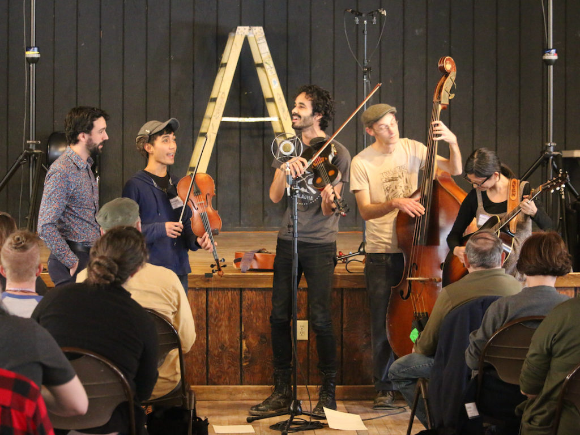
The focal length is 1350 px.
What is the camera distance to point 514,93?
481 inches

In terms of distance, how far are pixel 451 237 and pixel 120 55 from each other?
247 inches

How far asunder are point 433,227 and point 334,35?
5946 mm

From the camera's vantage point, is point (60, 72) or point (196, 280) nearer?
point (196, 280)

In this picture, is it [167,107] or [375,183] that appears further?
[167,107]

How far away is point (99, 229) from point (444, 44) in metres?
6.50

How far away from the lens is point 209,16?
11.8 m

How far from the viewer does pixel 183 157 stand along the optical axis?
12.0 meters

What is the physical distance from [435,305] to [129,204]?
4.05 ft

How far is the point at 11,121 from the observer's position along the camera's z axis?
1178 cm

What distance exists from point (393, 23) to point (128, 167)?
268 cm

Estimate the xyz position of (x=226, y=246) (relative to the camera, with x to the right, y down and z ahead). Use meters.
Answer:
(-0.46, 0.21, 9.86)

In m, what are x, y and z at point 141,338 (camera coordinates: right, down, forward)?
(-0.41, 0.33, 3.69)

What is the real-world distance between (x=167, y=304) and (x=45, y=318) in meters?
1.09

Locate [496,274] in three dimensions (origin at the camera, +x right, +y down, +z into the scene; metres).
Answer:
(0.72, 0.20, 4.70)

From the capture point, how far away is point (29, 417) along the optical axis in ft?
8.75

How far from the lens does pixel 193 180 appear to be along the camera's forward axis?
20.3ft

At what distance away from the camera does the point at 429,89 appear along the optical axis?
12123 mm

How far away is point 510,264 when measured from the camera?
5.97 metres

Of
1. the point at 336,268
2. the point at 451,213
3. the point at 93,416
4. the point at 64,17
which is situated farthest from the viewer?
the point at 64,17

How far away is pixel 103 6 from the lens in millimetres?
11674

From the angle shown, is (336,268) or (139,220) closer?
(139,220)

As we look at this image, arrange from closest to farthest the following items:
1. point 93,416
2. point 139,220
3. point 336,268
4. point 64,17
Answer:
point 93,416, point 139,220, point 336,268, point 64,17
